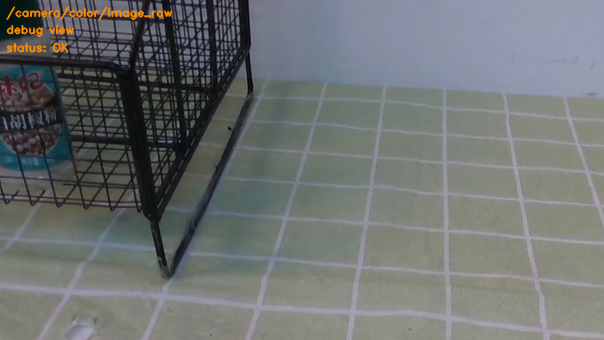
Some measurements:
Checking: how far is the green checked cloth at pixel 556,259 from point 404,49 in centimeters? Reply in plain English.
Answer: Somewhere around 23.7 centimetres.
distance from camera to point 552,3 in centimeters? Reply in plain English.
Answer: Roughly 52.6 centimetres.
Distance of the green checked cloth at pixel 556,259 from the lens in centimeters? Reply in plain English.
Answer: Approximately 38.7 centimetres.
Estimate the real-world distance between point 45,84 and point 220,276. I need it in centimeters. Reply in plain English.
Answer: ~13.0 centimetres
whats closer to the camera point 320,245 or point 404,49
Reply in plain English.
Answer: Should be point 320,245.
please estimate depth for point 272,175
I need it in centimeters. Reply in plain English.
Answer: Somewhere near 46.9 centimetres.
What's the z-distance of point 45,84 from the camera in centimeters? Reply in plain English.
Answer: It's 36.7 centimetres away.
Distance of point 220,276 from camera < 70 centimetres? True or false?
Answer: true
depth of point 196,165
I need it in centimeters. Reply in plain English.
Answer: Roughly 47.7 centimetres.
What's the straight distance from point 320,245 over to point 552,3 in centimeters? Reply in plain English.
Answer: roughly 27.4 centimetres
